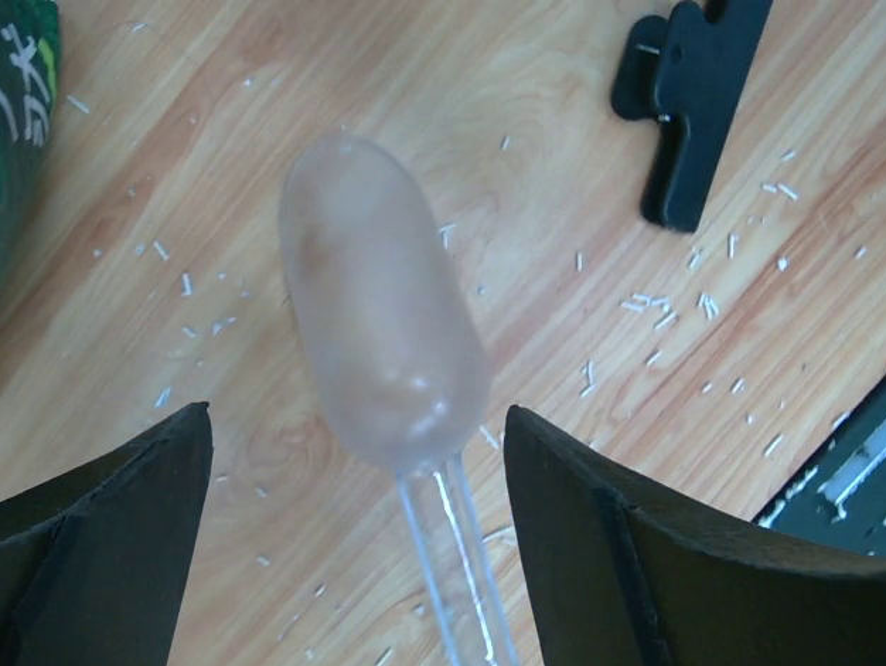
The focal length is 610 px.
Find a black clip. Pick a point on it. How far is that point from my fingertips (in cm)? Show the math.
Where the fingertips would meet: pixel (356, 418), depth ≈ 14.9 cm
Black clip: pixel (689, 50), depth ≈ 20.5 cm
Ahead = object depth - fingertip depth = 20.5 - 14.9 = 5.6 cm
Right of the fingertips ≈ 11.2 cm
Down from the fingertips ≈ -11.7 cm
Straight-line distance = √(ahead² + right² + down²) = √(5.6² + 11.2² + (-11.7)²) = 17.1 cm
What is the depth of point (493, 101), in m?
0.217
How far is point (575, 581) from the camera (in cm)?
9.9
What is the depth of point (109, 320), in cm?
21.9
